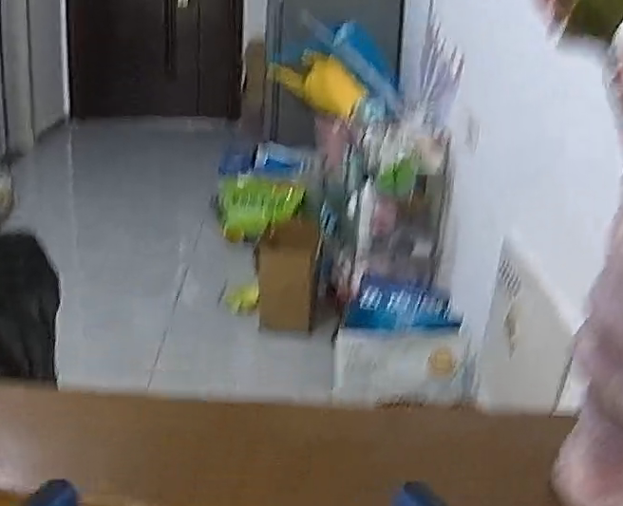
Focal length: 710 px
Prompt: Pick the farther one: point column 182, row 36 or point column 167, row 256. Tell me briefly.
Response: Point column 182, row 36.

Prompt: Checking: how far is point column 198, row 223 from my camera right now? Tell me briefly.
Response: Roughly 3.03 m from the viewpoint.

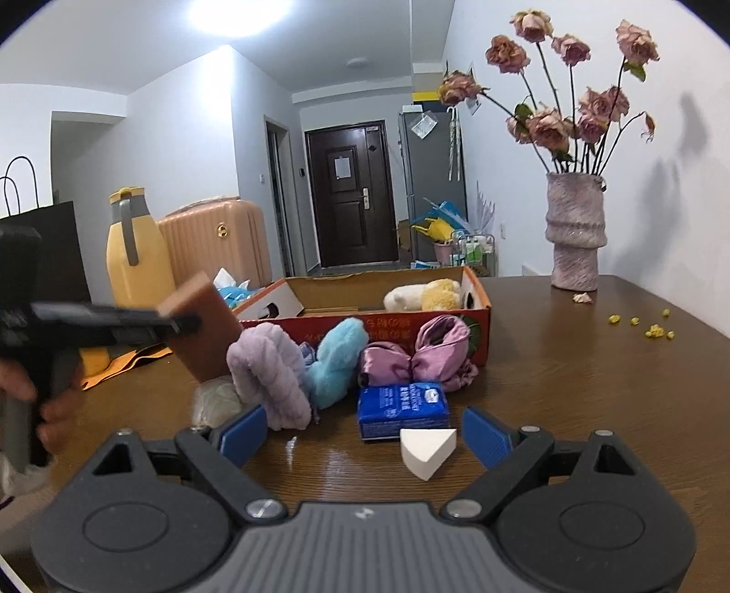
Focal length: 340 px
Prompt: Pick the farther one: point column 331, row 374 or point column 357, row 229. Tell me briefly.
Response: Point column 357, row 229.

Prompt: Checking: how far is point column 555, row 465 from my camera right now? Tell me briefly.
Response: Roughly 0.08 m from the viewpoint.

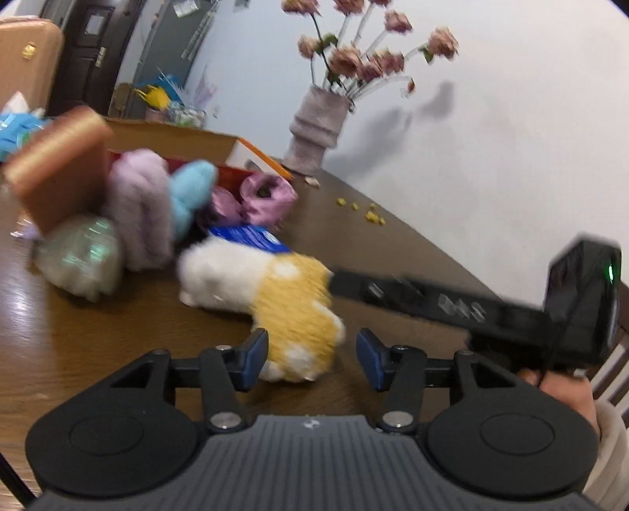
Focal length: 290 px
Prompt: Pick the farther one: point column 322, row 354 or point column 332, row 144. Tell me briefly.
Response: Point column 332, row 144.

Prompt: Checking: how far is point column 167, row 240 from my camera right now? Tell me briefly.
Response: Roughly 0.21 m from the viewpoint.

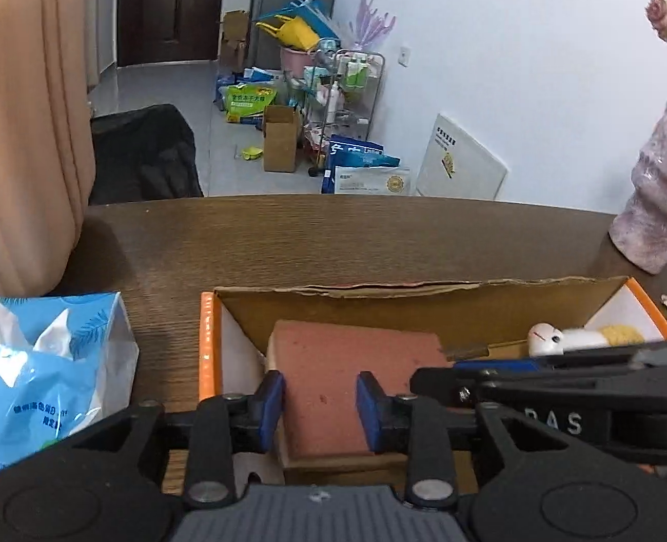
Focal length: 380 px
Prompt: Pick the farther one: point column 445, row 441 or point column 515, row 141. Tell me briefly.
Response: Point column 515, row 141.

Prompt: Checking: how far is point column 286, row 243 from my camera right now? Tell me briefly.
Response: Roughly 0.32 m from the viewpoint.

